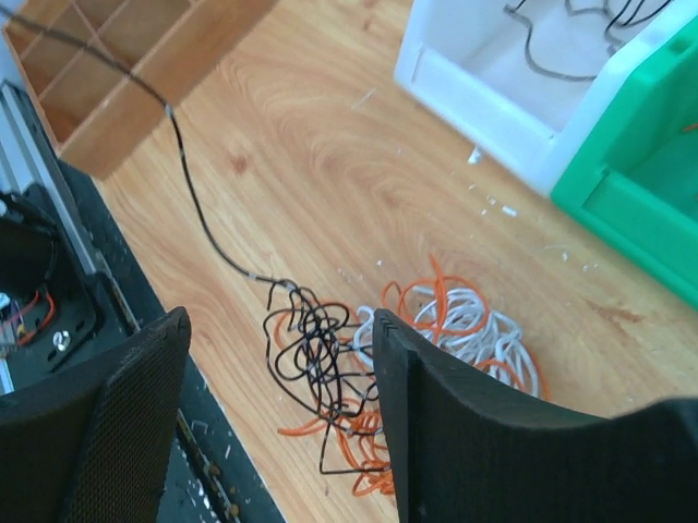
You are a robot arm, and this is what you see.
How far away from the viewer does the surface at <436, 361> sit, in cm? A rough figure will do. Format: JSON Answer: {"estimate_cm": 10}
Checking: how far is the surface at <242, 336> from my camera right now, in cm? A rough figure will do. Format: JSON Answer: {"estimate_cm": 31}
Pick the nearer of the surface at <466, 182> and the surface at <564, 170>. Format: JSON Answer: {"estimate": "surface at <564, 170>"}
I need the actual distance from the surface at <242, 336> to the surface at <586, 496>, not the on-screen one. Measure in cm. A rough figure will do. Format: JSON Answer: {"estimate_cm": 28}
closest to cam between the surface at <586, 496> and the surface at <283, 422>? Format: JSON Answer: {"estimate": "surface at <586, 496>"}
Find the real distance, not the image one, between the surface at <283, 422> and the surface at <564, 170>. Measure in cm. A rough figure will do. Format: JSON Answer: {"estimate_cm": 20}
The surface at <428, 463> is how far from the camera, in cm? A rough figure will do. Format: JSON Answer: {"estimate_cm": 9}
